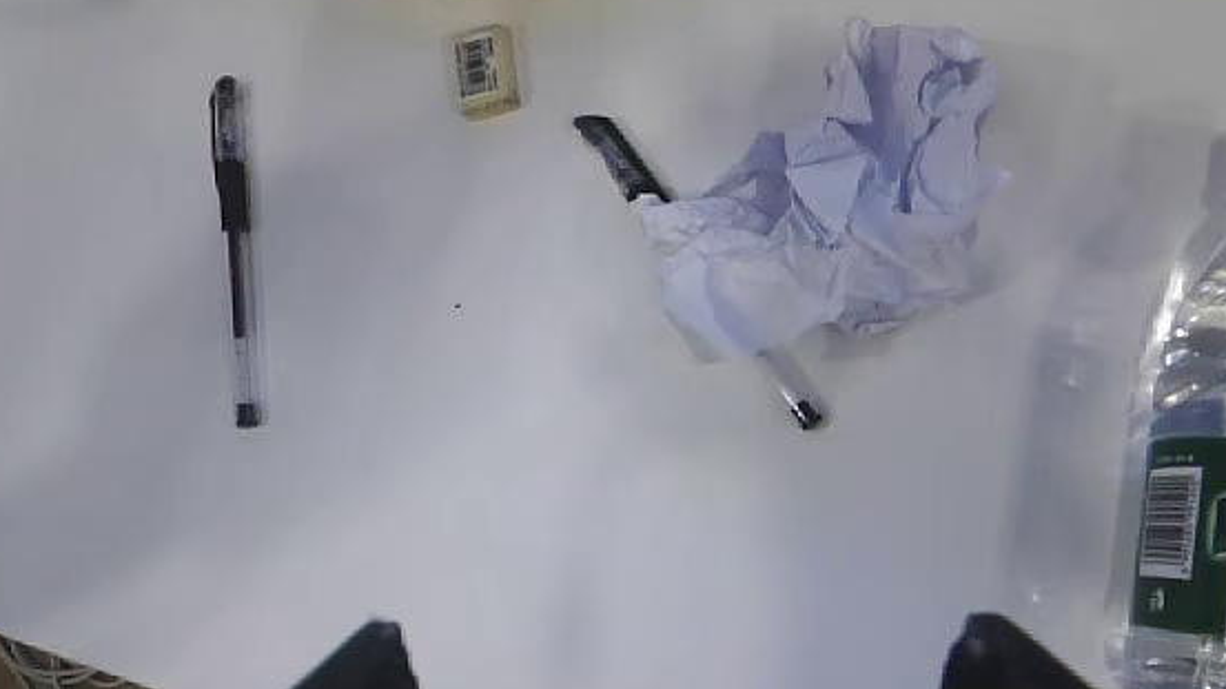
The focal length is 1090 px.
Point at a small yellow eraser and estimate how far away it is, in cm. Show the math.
Position in the image: (488, 91)
Opposite edges: (480, 28), (490, 116)
Span in the image = √((490 − 480)² + (116 − 28)²) = 89 px
Real span ≈ 3.5 cm
Depth = focal length × real span / span in the image = 1090 × 3.5 / 89 = 42.9 cm
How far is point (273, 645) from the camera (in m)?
0.419
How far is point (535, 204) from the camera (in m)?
0.423
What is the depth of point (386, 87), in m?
0.449
